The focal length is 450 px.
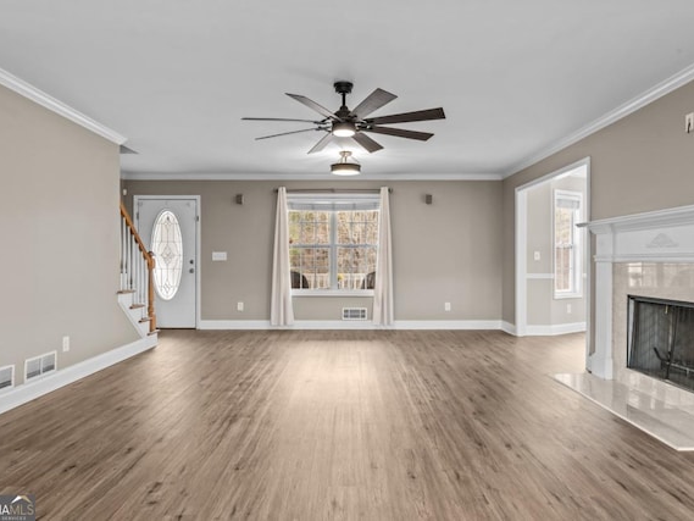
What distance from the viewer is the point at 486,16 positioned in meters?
2.54

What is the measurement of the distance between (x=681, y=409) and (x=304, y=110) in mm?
3879

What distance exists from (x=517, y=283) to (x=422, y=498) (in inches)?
200

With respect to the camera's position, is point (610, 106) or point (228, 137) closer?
point (610, 106)

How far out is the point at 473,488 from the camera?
2243mm

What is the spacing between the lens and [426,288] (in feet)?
24.0

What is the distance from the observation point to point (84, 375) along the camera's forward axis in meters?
4.37

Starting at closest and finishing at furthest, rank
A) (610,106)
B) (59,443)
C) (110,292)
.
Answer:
(59,443), (610,106), (110,292)

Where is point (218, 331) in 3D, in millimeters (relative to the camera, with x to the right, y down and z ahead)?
(-2040, 1127, 7132)

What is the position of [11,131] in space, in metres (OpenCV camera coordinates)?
(-2.61, -1.01, 3.48)

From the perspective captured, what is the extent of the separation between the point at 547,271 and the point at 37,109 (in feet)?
21.4

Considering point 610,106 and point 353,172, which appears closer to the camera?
point 610,106

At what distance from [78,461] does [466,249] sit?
6.07 metres

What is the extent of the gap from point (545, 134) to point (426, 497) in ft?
13.8

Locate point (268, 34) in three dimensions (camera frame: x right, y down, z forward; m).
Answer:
(-0.48, -1.38, 2.74)

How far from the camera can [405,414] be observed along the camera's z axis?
332cm

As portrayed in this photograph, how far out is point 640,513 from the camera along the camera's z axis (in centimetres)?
203

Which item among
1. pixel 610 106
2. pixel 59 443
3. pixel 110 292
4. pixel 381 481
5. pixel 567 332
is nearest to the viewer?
pixel 381 481

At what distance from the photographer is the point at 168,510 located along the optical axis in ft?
6.71

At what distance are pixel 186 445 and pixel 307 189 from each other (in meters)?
5.14

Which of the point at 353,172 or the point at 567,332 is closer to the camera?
the point at 353,172

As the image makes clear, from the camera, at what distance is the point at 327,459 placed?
2570 mm

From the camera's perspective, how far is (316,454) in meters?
2.63
